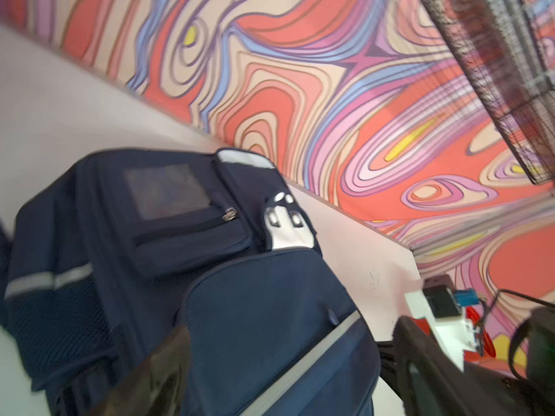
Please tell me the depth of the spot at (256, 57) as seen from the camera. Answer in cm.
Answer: 40.7 cm
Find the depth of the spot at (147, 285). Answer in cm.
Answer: 19.8 cm
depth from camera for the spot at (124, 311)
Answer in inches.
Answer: 7.3 in
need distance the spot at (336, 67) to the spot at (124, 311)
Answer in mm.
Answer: 454 mm
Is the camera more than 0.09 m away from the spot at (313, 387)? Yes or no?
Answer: Yes
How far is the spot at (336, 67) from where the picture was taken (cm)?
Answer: 42.0 cm
